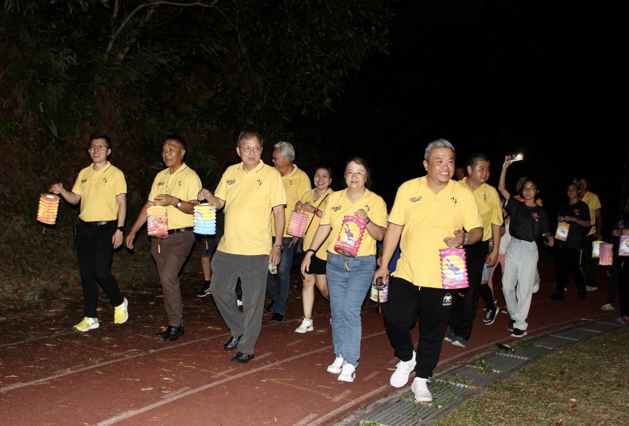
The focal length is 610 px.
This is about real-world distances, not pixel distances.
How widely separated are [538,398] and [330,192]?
11.8ft

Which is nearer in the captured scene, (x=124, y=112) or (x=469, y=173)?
(x=469, y=173)

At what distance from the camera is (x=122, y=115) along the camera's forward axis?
1314 cm

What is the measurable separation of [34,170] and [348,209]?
785cm

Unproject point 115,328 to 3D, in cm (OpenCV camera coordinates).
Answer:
(-254, 148, 783)

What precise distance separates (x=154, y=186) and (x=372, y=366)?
11.0 feet

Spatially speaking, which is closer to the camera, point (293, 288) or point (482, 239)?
point (482, 239)

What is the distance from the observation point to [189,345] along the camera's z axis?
23.7ft

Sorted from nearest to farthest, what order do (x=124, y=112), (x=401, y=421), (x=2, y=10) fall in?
1. (x=401, y=421)
2. (x=2, y=10)
3. (x=124, y=112)

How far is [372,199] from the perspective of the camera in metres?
6.32

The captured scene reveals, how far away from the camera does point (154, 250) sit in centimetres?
741

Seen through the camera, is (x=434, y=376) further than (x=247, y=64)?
No

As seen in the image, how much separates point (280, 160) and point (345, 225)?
9.00ft

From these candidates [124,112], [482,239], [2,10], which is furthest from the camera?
[124,112]

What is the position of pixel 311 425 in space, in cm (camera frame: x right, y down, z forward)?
(-2, 172, 497)

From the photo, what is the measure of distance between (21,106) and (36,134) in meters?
0.58

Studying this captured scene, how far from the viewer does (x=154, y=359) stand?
6547 millimetres

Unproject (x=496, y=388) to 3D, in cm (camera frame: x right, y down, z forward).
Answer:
(179, 172, 603)

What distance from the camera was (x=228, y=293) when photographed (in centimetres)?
667

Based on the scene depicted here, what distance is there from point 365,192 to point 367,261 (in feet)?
2.38

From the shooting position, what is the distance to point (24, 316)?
8414 millimetres

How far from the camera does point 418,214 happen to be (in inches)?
224

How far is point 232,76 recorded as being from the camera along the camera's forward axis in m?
15.3
